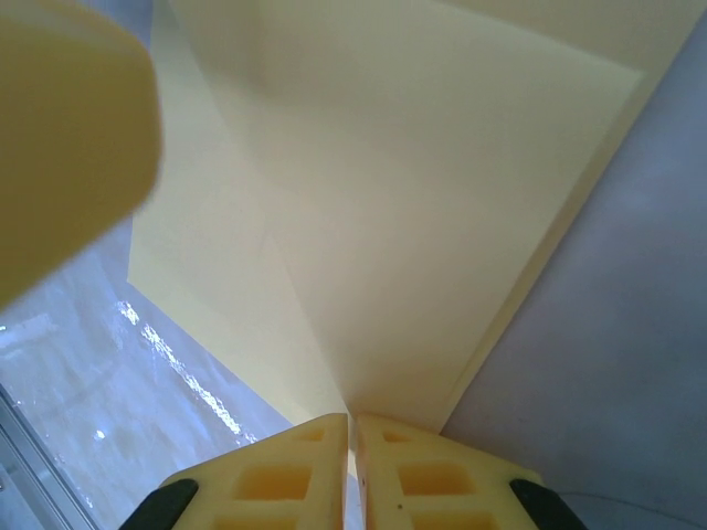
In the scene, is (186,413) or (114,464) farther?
(114,464)

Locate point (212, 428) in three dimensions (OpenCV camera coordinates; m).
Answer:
(-0.040, 0.046, 0.124)

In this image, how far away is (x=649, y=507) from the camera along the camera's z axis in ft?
0.215

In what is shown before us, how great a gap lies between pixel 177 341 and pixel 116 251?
0.033 metres

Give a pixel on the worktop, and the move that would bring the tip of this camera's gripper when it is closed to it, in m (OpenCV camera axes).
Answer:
(177,370), offset (-0.052, -0.006, 0.033)

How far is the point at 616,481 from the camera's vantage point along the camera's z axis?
6.7cm

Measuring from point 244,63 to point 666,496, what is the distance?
0.102 metres

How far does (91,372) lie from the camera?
15.7 centimetres

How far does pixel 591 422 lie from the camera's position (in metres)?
0.067

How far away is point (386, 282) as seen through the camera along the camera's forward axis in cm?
8.0

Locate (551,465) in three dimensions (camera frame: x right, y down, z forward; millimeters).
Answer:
(33, 33, 72)

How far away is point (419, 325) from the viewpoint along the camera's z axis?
0.078 metres

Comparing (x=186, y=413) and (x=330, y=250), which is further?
(x=186, y=413)

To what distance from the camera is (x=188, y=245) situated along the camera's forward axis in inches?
4.27

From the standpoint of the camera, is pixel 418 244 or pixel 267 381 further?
pixel 267 381

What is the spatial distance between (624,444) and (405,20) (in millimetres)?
72

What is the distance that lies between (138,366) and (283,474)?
0.088m

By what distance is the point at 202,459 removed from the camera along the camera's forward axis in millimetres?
131
